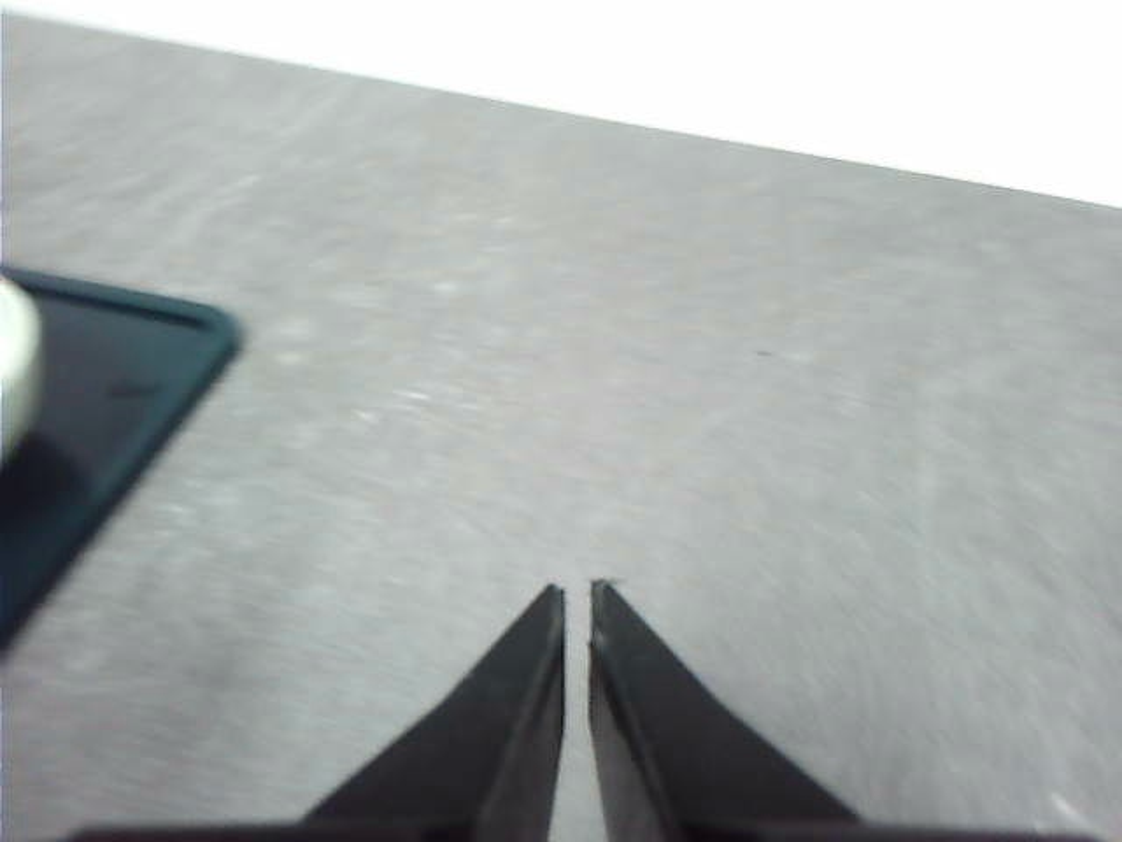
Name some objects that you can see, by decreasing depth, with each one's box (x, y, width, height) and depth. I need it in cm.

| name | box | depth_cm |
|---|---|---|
| black tray | [0, 267, 238, 380] | 37.2 |
| white bowl | [0, 277, 42, 186] | 29.6 |

